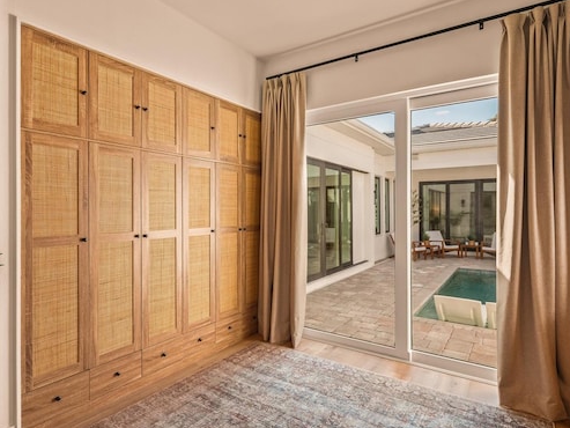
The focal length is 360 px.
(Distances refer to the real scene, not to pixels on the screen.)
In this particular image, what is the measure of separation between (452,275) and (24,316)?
306cm

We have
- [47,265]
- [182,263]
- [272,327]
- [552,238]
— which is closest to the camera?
[47,265]

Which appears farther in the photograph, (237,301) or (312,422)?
(237,301)

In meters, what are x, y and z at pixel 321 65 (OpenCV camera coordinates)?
(0.33, -1.37, 3.41)

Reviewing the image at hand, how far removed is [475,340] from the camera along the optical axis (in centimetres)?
305

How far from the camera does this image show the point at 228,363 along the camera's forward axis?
9.76 feet

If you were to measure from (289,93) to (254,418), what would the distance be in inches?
109

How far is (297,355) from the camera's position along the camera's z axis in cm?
320

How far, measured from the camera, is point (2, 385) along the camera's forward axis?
182 centimetres

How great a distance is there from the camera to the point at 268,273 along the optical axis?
3.60 m

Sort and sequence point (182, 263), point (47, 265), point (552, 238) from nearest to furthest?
point (47, 265), point (552, 238), point (182, 263)

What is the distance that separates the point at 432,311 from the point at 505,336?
0.75 metres

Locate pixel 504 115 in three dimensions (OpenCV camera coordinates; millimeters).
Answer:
(1478, -669, 2596)

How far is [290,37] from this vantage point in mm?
3300

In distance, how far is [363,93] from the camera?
3223mm

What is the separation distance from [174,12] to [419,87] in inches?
79.2

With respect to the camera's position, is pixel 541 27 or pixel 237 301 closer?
pixel 541 27

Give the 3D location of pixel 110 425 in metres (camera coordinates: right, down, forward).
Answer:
(-1.04, 1.26, 2.09)

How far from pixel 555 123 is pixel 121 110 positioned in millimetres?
2795

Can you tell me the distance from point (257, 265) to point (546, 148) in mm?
2507

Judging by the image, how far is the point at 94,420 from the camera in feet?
7.00

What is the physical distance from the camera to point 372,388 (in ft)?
8.72
